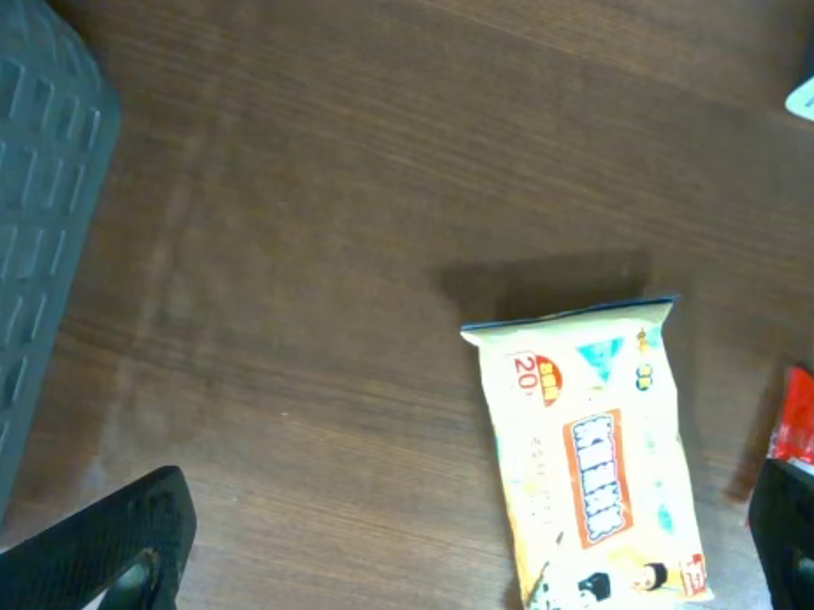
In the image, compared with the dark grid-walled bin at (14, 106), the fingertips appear lower.
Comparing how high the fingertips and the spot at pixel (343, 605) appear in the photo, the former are higher.
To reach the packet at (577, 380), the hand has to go right.
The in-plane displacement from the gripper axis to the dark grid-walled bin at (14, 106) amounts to 0.193 meters to the left and 0.039 meters up.
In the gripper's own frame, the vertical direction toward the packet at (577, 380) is down.
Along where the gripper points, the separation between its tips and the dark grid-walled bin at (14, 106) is 0.176 meters.
